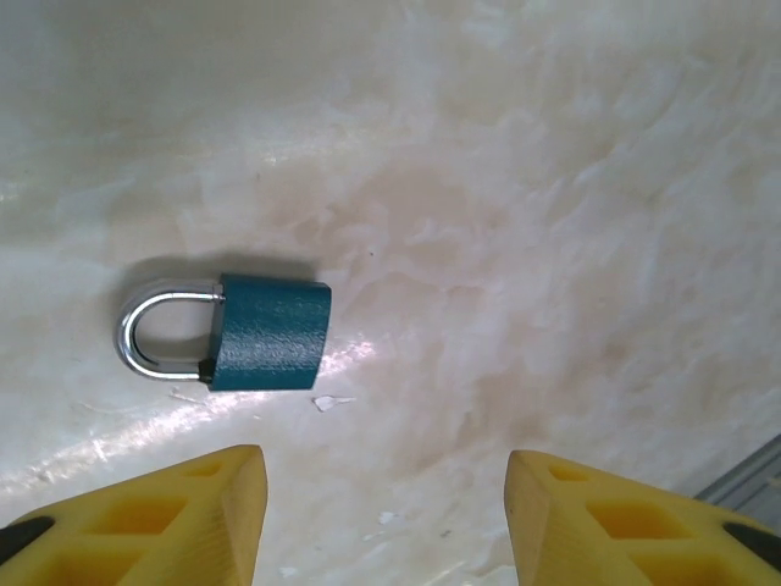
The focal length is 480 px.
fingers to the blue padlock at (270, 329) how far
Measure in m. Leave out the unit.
0.070

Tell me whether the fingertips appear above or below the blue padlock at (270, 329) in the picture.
below

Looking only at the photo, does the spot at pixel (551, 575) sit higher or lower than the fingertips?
lower

